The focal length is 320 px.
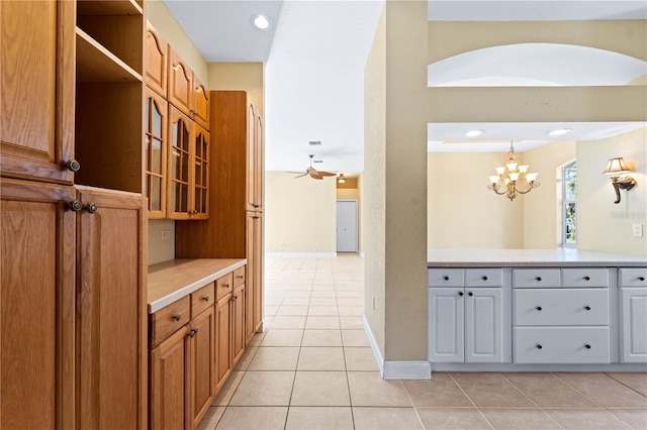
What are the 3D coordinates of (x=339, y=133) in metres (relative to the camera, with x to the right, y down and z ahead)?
(0.31, -1.61, 6.27)

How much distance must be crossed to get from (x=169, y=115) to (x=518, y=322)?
2988 mm

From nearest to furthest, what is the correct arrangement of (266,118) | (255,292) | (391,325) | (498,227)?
(391,325), (255,292), (266,118), (498,227)

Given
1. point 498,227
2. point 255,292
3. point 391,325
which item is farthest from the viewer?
point 498,227

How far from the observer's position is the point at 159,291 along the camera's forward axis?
157cm

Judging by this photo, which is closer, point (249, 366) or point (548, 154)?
point (249, 366)

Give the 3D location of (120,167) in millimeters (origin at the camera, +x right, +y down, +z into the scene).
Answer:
(-848, -201, 1324)

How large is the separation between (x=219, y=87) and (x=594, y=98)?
3460 mm

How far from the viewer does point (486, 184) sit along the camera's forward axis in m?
7.01

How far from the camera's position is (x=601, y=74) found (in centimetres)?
305

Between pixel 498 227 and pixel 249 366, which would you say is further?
pixel 498 227

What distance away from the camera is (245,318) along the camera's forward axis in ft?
9.01

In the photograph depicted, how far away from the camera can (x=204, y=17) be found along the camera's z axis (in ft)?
9.08

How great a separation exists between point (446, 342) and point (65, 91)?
2.68 meters

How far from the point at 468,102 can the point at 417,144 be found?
61 cm

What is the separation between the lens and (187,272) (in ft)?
6.86

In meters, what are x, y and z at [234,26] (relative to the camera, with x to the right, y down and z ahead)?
(-0.82, -1.72, 2.89)

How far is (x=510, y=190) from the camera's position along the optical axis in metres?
5.53

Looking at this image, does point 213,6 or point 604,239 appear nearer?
point 213,6

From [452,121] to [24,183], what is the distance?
2.59 meters

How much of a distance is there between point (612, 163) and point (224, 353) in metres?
3.82

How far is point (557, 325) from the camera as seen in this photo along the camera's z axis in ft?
8.20

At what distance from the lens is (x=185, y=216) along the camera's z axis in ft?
7.61
